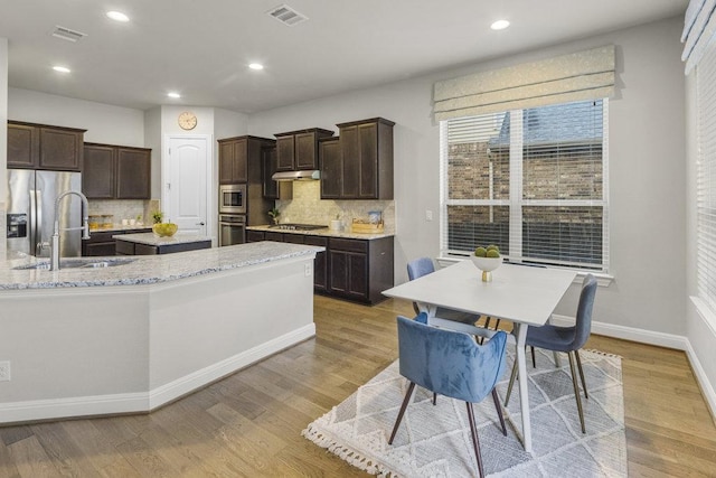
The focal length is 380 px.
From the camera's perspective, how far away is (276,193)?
6293 millimetres

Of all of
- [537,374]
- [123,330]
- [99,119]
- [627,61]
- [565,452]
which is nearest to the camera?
[565,452]

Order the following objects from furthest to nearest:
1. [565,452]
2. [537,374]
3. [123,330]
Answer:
[537,374]
[123,330]
[565,452]

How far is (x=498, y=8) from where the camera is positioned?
10.3 feet

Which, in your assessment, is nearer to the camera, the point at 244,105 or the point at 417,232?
the point at 417,232

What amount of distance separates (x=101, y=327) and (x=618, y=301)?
14.1ft

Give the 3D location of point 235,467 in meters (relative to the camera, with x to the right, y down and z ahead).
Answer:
(-0.61, 1.14, 1.90)

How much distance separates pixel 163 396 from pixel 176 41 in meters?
3.35

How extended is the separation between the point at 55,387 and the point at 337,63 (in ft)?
12.9

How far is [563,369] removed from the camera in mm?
2896

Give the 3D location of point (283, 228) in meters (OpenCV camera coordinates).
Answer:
(-1.10, -0.15, 5.65)

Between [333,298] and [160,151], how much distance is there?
3.90m

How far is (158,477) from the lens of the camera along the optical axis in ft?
5.95

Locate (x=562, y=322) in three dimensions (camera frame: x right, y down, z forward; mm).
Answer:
(2120, 871, 3959)

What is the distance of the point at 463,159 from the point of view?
4.59 m

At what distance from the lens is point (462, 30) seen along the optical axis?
355 centimetres

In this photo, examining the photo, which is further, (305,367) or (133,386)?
(305,367)

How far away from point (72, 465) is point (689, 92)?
4.88 metres

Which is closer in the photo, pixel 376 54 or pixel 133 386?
pixel 133 386

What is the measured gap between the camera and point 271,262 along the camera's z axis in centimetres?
313

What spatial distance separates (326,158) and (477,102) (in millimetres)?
2151

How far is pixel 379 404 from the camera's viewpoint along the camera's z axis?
96.3 inches

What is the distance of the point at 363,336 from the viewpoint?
373 centimetres
